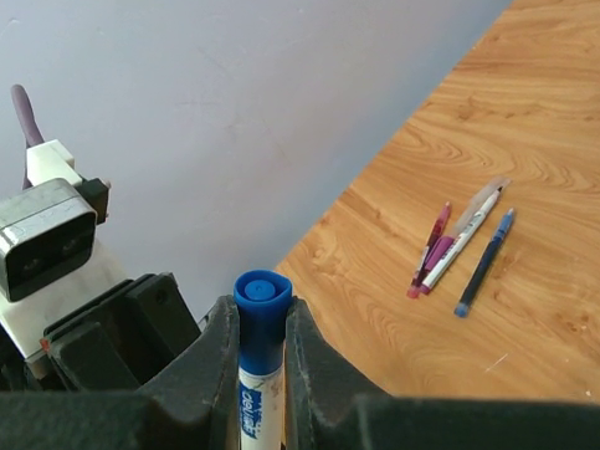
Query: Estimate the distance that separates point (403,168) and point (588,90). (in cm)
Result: Roughly 22.4 cm in a straight line.
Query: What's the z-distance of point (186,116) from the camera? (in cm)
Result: Point (186,116) sits about 68.5 cm away.
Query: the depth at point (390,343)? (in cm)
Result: Around 48.7 cm.
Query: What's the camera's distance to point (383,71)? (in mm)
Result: I'd estimate 757 mm.
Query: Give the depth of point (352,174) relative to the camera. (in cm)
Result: Looks like 79.8 cm.
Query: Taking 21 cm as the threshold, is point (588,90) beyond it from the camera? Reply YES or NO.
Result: YES
